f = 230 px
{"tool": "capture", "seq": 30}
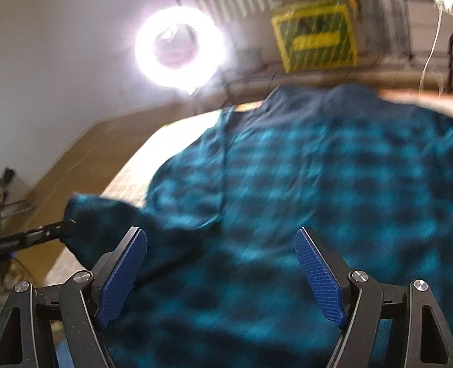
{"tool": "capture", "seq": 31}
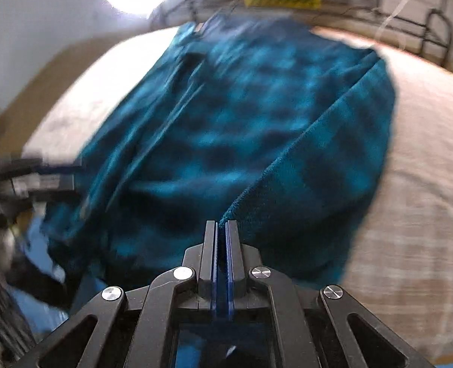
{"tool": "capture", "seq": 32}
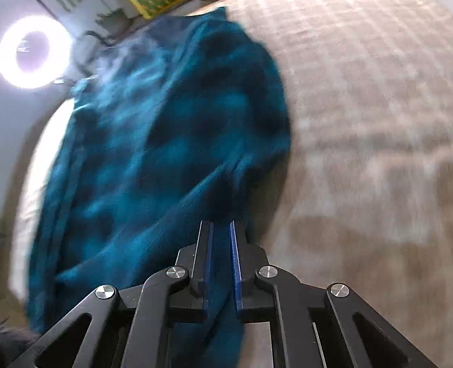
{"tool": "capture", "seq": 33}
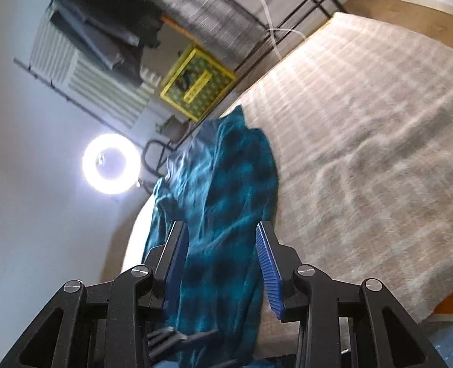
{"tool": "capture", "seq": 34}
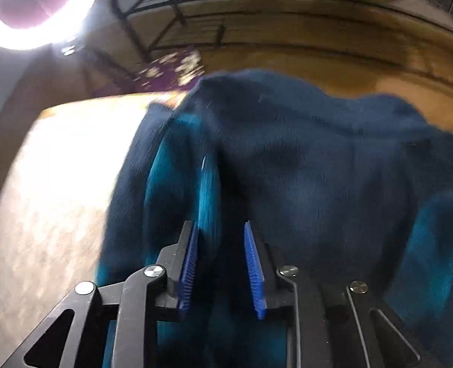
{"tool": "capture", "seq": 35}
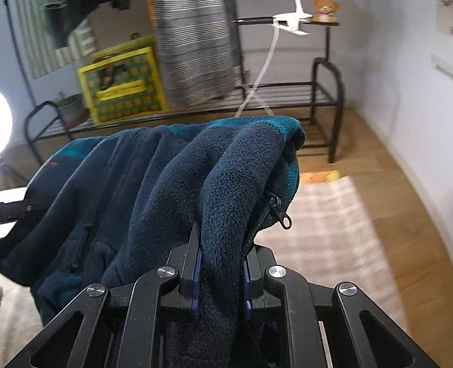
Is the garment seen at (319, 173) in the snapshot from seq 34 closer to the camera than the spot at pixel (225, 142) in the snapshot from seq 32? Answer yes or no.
yes

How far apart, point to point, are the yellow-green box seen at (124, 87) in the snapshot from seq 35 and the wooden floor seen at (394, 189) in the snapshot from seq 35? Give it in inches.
45.9 inches

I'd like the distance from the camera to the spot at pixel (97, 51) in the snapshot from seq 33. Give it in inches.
30.8 inches

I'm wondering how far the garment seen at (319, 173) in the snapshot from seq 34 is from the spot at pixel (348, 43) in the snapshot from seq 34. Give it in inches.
31.8 inches

